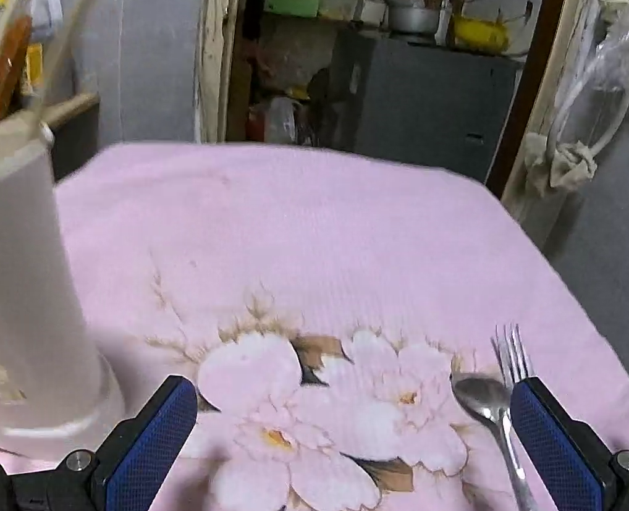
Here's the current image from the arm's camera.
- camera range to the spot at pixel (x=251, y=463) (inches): 5.6
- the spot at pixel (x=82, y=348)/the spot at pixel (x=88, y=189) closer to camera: spot at pixel (x=82, y=348)
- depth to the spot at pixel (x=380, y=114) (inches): 40.3
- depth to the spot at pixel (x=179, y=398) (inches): 3.9
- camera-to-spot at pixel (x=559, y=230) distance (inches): 31.7
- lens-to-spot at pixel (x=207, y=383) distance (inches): 6.8
